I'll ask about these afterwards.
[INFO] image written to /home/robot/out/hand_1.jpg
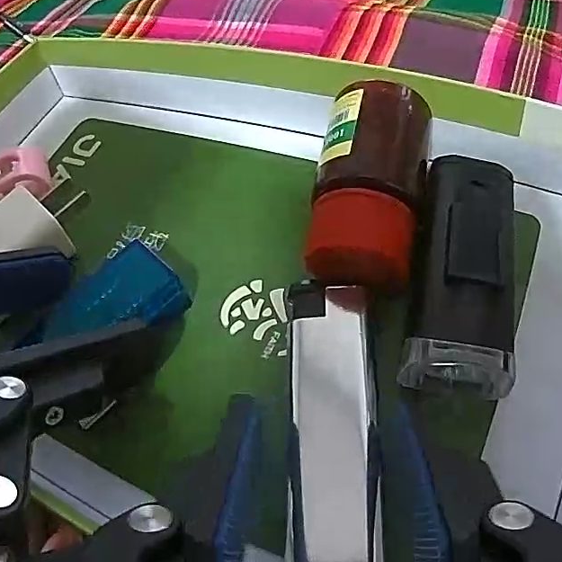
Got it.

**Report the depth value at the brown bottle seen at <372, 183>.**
0.139 m.

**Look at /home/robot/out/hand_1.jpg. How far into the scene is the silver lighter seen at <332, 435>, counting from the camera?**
0.125 m.

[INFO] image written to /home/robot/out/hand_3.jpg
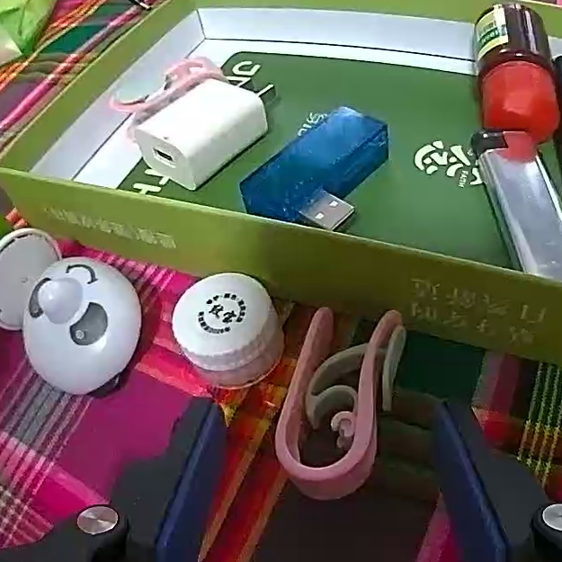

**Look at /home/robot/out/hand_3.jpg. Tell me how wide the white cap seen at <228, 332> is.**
0.026 m.

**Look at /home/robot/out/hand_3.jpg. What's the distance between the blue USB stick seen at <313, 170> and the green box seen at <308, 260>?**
0.045 m.

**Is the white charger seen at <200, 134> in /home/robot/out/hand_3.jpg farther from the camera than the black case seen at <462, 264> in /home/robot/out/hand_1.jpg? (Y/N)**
Y.

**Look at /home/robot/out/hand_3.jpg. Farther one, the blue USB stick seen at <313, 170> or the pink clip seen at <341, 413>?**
The blue USB stick.

